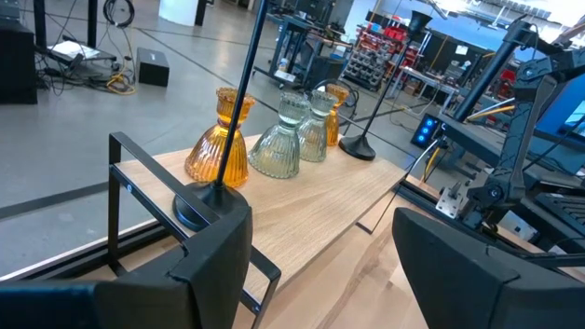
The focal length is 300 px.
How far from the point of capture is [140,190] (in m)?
0.273

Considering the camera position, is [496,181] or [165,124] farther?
[165,124]

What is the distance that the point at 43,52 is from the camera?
78.87 inches

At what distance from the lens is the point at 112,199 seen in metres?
0.319

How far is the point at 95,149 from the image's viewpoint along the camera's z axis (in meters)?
1.650

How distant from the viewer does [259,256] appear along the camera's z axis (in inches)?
8.76

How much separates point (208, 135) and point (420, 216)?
0.285m

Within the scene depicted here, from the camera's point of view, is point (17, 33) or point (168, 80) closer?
point (17, 33)

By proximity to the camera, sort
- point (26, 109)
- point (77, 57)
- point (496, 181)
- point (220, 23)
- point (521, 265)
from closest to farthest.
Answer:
point (521, 265) < point (496, 181) < point (26, 109) < point (77, 57) < point (220, 23)

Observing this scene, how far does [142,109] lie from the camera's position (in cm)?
208.2

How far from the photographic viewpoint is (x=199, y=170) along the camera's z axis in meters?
0.330

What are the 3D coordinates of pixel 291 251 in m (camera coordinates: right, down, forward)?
(-0.001, 0.078, 0.272)

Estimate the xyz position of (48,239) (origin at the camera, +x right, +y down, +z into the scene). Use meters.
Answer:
(-0.958, 0.296, 1.183)

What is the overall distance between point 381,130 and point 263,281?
316.0 centimetres

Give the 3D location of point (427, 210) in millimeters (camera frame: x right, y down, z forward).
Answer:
(357, 121, 793)

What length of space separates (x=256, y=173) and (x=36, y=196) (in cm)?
143.9

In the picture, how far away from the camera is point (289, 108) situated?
0.361 metres

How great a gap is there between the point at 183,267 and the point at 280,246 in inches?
8.47

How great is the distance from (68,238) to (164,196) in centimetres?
125.5

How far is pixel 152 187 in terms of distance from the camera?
0.277m

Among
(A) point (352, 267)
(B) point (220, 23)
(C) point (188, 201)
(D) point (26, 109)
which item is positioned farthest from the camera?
(B) point (220, 23)

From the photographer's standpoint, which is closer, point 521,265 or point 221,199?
point 521,265

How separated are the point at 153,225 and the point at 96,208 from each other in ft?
3.917
